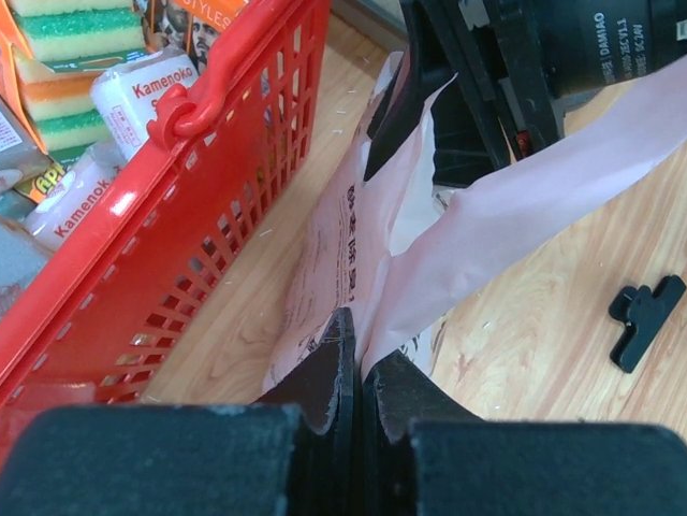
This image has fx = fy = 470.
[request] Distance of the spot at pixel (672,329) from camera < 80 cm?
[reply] yes
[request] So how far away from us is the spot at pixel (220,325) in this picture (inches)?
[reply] It's roughly 15.6 in from the lens.
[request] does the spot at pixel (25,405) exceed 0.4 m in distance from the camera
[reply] no
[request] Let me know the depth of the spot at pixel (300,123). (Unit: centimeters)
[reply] Looks like 34.8 cm.
